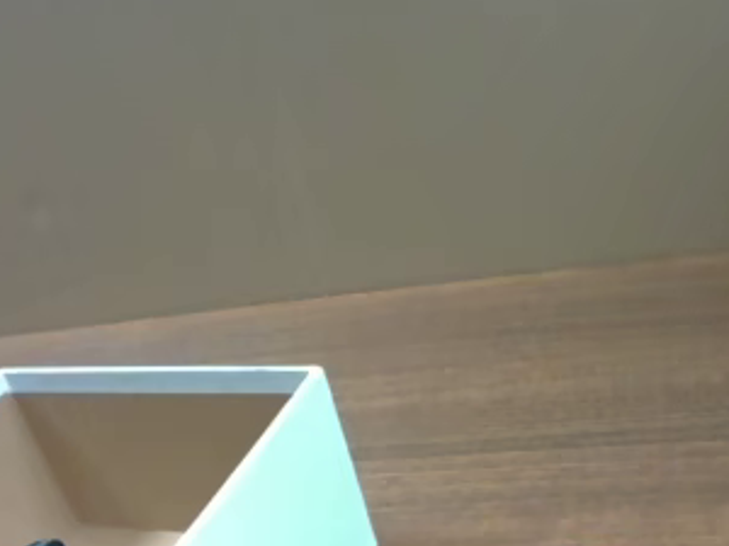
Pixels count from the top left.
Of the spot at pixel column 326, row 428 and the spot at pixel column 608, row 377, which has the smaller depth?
spot at pixel column 326, row 428
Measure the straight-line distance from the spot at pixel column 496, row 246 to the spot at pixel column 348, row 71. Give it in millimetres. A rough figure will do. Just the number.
173
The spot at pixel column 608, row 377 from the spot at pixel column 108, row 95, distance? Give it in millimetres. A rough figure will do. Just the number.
428
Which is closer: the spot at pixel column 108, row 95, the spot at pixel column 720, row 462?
spot at pixel column 720, row 462
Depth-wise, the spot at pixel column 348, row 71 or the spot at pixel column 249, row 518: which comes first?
spot at pixel column 249, row 518
